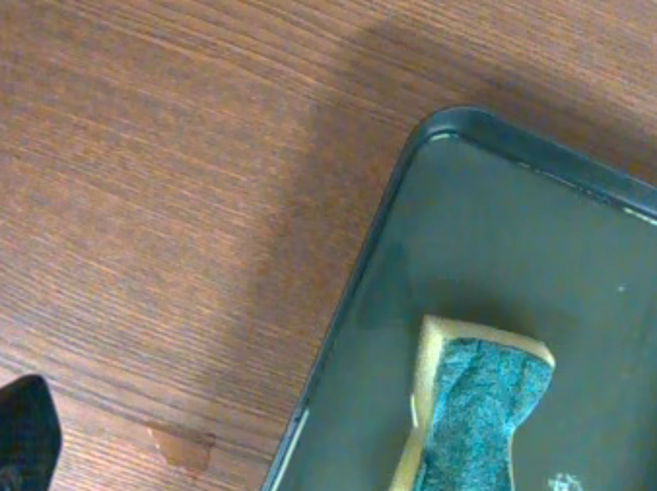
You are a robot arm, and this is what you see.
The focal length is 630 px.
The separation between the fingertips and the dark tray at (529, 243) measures 0.211 meters.
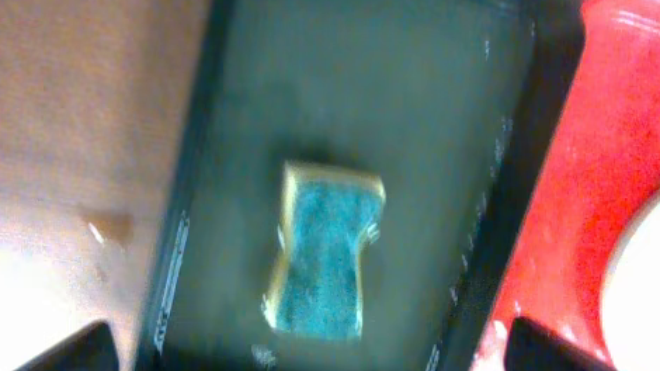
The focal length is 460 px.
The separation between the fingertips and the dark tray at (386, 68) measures 0.200 meters.
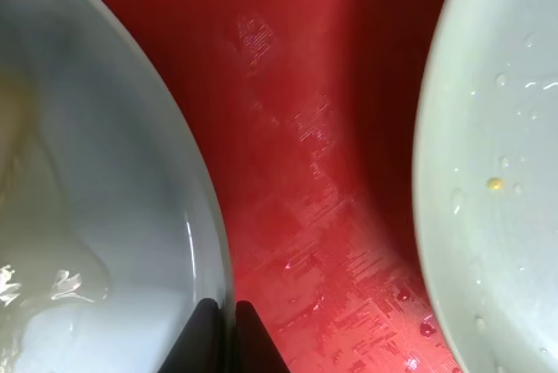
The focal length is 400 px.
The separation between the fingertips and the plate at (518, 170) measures 0.076 meters.
